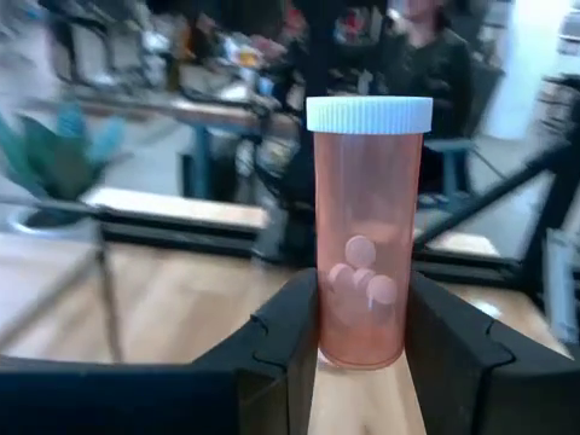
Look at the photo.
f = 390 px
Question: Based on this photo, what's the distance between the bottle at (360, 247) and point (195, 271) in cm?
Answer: 51.9

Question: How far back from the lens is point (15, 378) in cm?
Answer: 3.7

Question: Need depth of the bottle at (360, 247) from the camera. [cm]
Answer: 8.4

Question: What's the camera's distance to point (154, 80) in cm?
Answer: 554.9

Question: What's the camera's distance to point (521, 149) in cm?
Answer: 442.3

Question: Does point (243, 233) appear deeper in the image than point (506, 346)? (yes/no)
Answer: yes

